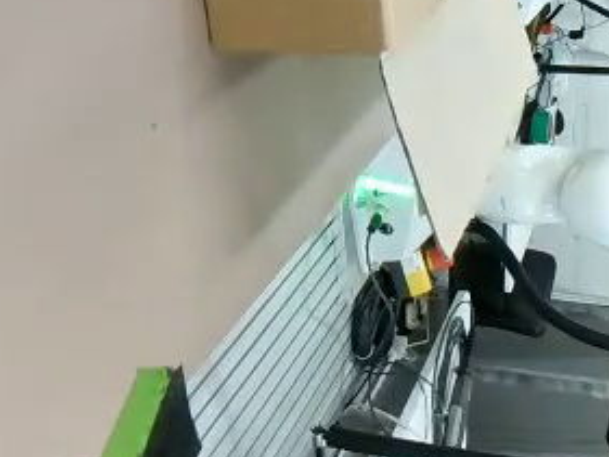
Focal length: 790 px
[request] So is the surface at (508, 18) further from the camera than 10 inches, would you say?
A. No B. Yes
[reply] B.
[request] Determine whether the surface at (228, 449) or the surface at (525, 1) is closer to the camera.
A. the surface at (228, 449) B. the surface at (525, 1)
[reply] A.
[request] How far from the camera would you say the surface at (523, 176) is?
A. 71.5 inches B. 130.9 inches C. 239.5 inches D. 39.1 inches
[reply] D.
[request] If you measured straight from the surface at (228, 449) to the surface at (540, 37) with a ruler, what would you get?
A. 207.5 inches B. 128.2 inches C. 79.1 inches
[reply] C.
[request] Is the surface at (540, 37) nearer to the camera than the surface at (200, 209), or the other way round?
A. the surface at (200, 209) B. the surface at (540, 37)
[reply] A.
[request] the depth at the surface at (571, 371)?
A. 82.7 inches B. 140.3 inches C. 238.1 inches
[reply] B.
